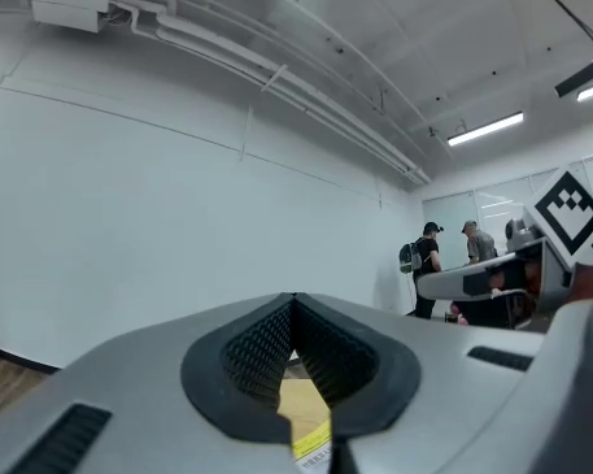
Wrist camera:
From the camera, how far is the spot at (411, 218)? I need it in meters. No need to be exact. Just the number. 3.91
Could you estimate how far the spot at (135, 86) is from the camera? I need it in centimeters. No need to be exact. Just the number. 110
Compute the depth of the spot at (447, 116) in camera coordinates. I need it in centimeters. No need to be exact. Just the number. 248
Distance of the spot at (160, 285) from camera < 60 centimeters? No
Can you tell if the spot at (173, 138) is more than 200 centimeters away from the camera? No
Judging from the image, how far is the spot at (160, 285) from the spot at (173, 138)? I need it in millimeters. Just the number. 1204
